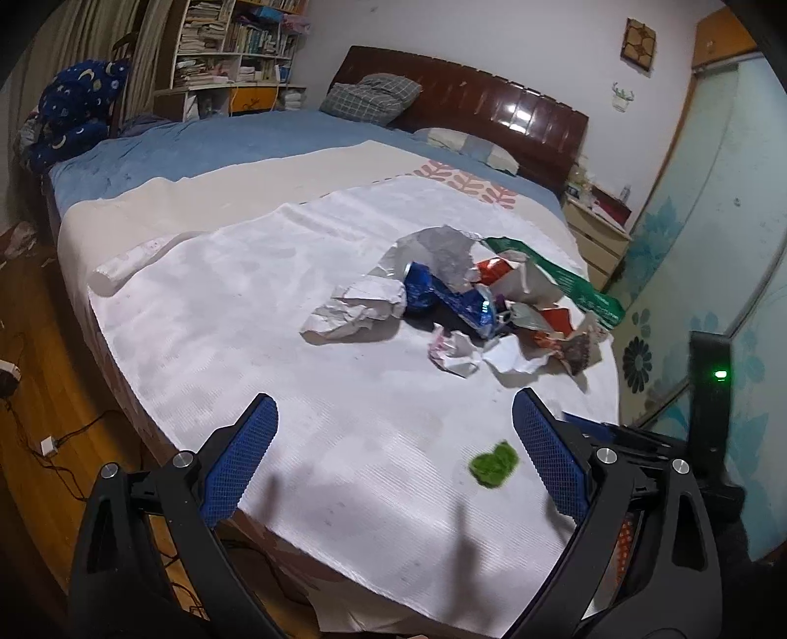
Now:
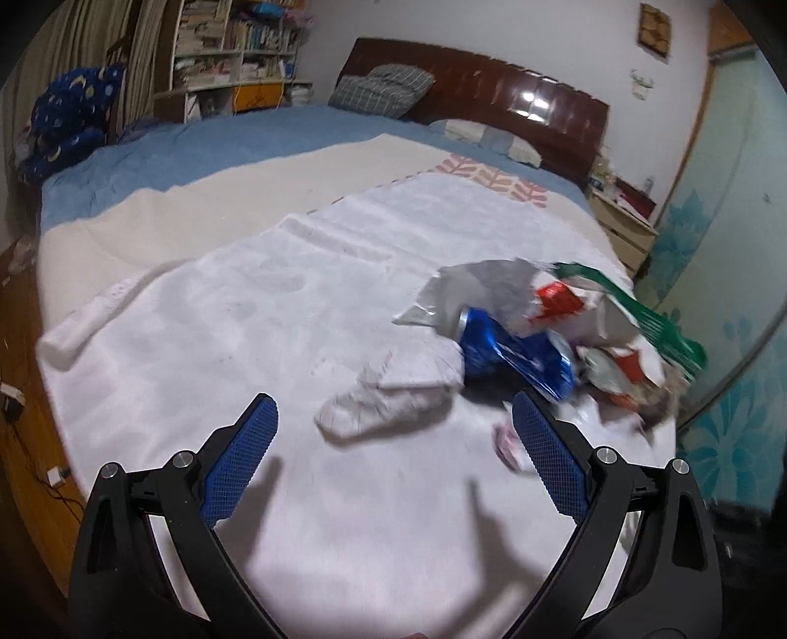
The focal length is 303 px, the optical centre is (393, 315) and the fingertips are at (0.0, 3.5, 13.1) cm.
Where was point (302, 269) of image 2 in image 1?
[294, 244]
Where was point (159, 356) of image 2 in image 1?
[187, 287]
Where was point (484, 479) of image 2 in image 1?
[419, 370]
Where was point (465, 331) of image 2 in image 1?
[408, 274]
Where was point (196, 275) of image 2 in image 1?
[211, 243]
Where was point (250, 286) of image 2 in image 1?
[253, 252]
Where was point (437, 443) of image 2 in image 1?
[385, 347]
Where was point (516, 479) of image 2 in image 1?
[443, 373]
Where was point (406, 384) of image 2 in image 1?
[362, 298]
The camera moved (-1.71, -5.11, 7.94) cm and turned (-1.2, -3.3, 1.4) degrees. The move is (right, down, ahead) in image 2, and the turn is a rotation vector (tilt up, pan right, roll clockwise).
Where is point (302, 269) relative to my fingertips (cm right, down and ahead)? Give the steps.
Match in image 1: (294, 244)
Lens distortion: too large to triangulate
Depth by eye ~ 28.8 cm
Right of the camera ~ -9.0 cm
Down from the camera ~ -4.6 cm
From the fingertips = (right, down, depth) - fingertips = (-9.0, -4.6, 28.8) - (0.0, 3.5, 13.1) = (-9.0, -8.1, 15.7) cm
Between the fingers? no
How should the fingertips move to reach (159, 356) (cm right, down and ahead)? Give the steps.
Match in image 1: (187, 287)
Lens distortion: too large to triangulate
Depth by eye ~ 15.4 cm
Right of the camera ~ -15.4 cm
Down from the camera ~ 2.7 cm
From the fingertips = (right, down, depth) - fingertips = (-15.4, 2.7, 15.4) - (0.0, 3.5, 13.1) = (-15.4, -0.8, 2.3) cm
Between the fingers? no
